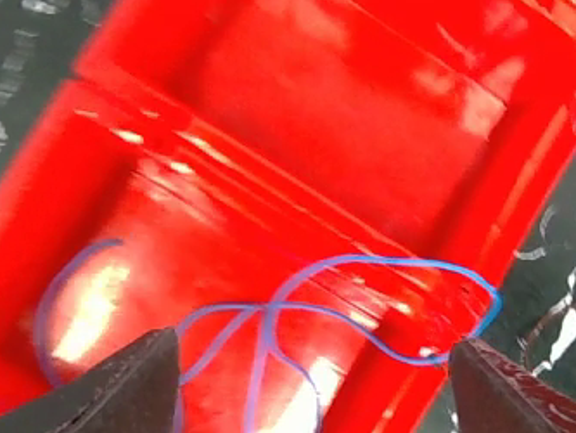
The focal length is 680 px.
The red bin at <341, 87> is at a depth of 31.6 cm.
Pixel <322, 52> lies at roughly 31.7 cm from the camera.
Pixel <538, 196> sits 28.1 cm from the camera.
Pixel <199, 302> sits 30.0 cm from the camera.
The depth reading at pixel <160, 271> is 29.9 cm.
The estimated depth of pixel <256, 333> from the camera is 30.1 cm.
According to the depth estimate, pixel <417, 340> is 26.3 cm from the camera.
